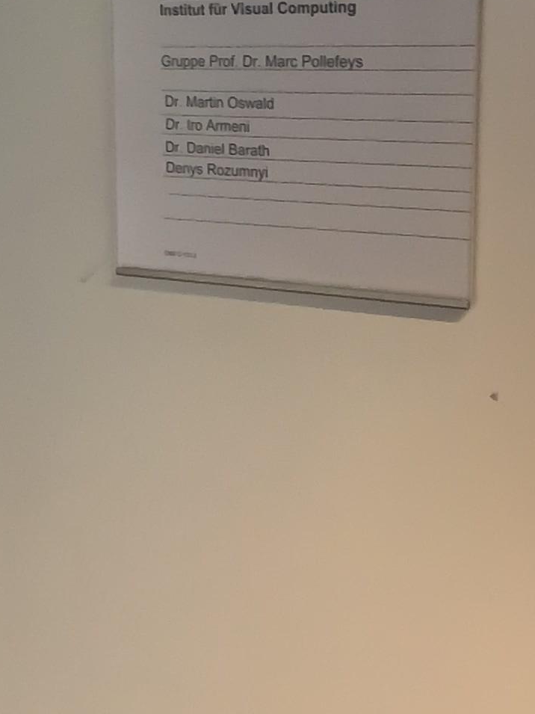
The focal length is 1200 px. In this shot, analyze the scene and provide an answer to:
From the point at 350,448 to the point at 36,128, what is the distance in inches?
10.3

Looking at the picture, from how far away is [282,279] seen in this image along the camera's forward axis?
66 cm

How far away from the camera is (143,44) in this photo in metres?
0.66

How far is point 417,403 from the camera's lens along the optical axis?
0.64m

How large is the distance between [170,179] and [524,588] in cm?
29

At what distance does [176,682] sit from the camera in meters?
0.75

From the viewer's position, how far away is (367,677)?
0.69 m

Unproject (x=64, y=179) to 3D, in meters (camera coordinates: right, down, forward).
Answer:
(-0.12, -0.11, 0.70)

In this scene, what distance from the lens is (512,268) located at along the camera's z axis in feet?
1.98

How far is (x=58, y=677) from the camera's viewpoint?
79 centimetres

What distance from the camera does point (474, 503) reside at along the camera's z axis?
64 cm

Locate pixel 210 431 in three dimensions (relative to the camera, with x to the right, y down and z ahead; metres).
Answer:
(-0.03, 0.04, 0.70)

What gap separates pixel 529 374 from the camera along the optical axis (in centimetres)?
61

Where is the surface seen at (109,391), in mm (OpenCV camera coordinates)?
(-95, 20, 725)
